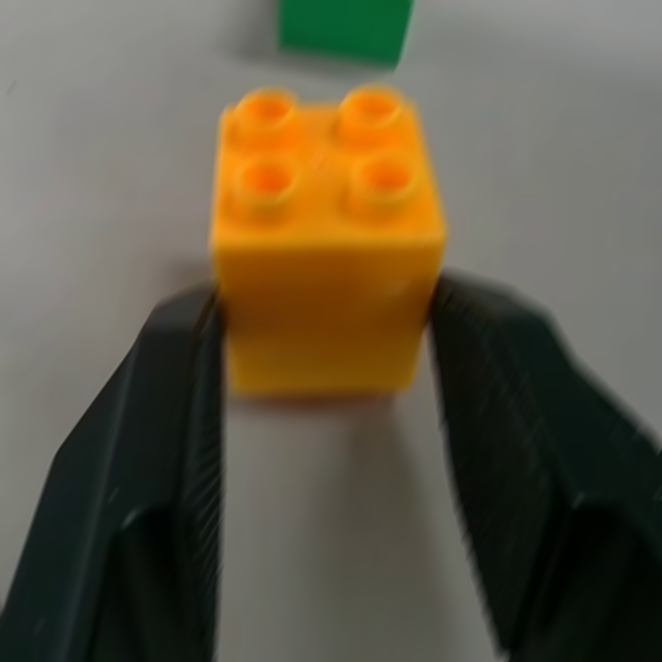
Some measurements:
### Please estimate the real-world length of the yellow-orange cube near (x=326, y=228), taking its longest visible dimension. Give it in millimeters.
46 millimetres.

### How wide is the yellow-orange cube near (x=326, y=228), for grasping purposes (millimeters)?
30 millimetres.

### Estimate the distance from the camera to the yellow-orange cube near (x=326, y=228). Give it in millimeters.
88 millimetres.

